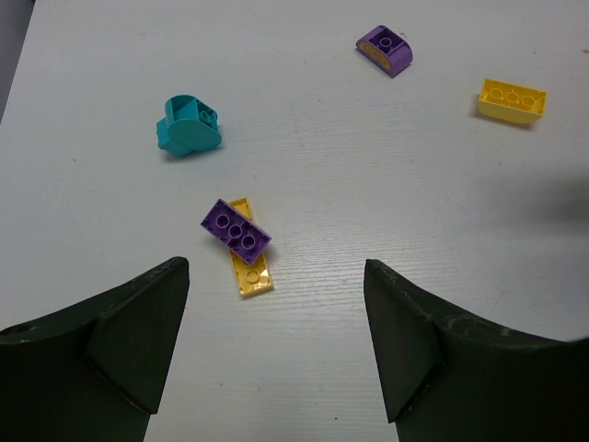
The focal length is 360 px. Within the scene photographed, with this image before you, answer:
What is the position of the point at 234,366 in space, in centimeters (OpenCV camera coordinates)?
(-4.8, 12.8, 32.6)

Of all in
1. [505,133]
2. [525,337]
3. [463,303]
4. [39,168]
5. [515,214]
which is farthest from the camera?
[39,168]

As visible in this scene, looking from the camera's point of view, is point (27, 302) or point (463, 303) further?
point (27, 302)

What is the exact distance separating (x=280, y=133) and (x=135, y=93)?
194 mm

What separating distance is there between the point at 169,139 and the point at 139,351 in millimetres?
309

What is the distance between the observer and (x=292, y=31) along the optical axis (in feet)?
1.51

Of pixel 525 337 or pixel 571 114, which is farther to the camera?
pixel 571 114

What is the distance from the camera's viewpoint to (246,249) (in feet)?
1.08

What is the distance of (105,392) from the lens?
0.08m

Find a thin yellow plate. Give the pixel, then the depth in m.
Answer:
[253, 273], 0.345 m

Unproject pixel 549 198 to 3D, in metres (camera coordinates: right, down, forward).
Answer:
(0.261, -0.026, 0.356)

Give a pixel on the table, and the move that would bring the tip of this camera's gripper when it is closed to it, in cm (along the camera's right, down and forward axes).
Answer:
[294,386], offset (1.2, 12.5, 16.7)

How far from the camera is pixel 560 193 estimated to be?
35.6 centimetres

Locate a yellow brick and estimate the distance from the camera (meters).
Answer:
(513, 100), 0.381 meters

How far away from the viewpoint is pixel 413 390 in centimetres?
8.8

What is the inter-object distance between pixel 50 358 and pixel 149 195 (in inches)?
13.81

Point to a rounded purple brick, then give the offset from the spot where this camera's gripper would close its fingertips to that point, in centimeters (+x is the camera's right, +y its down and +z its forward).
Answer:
(385, 47), offset (11.7, -22.0, 26.2)

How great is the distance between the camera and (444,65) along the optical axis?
16.59 inches

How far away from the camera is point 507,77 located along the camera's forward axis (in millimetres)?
409

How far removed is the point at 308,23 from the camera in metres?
0.46

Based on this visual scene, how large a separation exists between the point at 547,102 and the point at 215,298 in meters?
0.41
